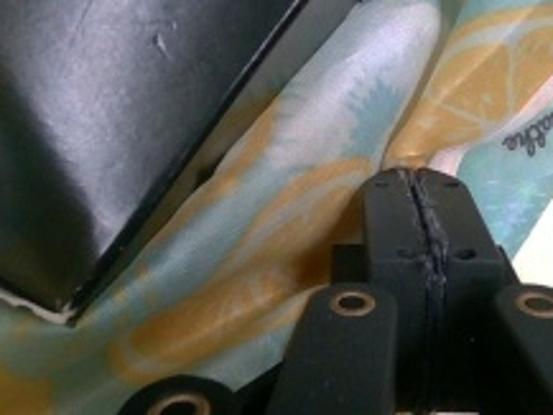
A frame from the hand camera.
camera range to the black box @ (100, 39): 3 inches
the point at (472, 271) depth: 3 inches
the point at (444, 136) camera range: 4 inches
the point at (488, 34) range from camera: 4 inches
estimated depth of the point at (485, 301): 3 inches
